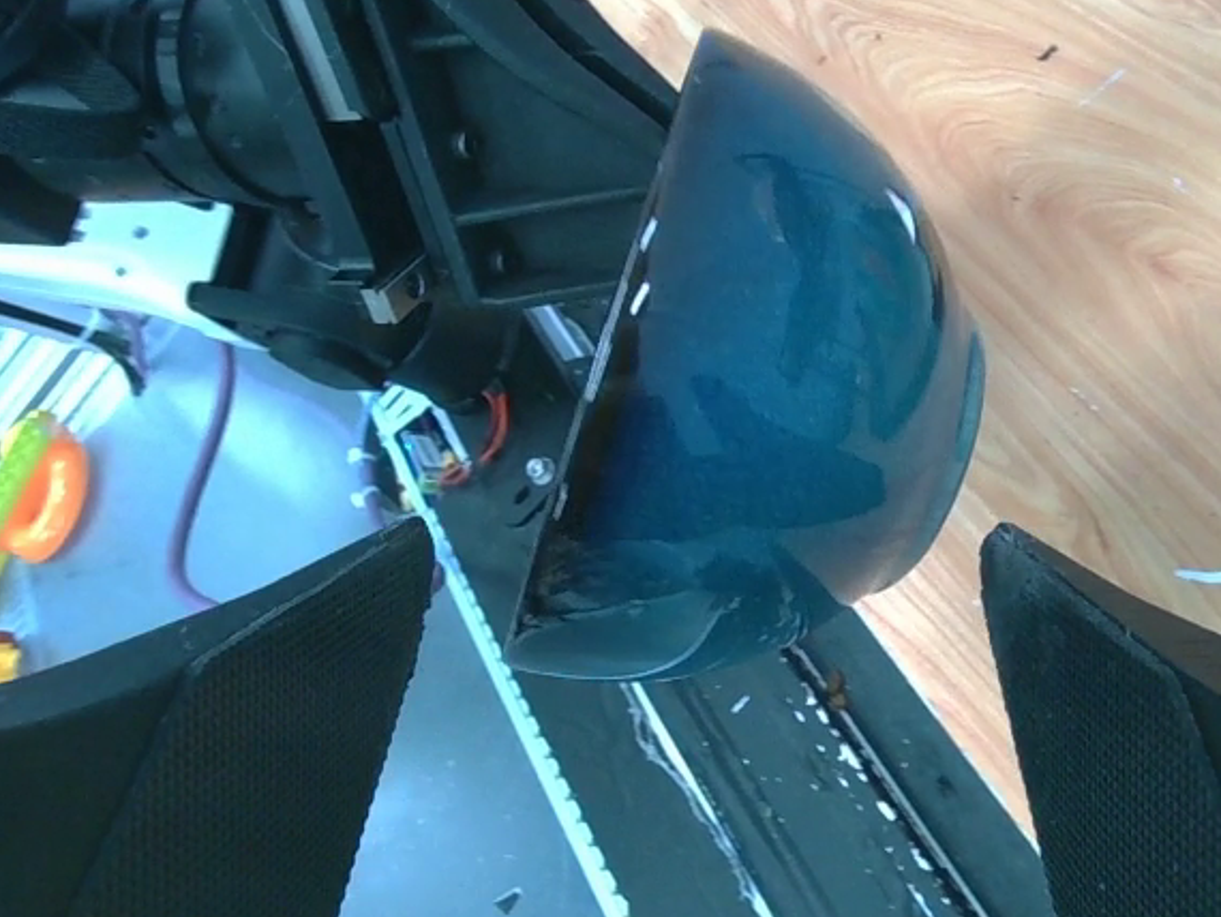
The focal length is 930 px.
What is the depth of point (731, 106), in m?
0.134
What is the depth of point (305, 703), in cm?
10.8
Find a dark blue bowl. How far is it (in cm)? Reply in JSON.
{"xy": [772, 438], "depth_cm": 13.0}
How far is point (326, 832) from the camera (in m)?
0.113
